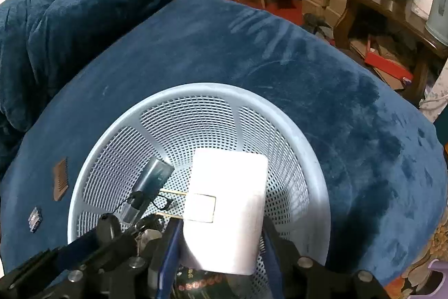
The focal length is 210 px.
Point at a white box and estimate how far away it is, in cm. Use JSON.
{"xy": [225, 211], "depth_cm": 10.4}
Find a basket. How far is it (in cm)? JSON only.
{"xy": [286, 121], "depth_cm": 14.7}
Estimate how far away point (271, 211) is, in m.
0.195
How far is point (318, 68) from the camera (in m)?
0.252
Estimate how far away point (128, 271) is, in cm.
7.0
